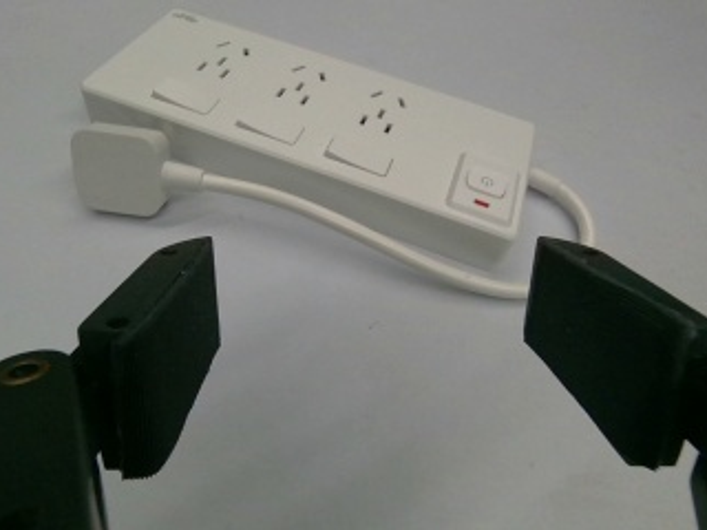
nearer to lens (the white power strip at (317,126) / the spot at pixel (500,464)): The spot at pixel (500,464)
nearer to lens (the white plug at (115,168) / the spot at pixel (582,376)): The spot at pixel (582,376)
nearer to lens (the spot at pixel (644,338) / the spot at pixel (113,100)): The spot at pixel (644,338)
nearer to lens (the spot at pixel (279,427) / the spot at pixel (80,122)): The spot at pixel (279,427)
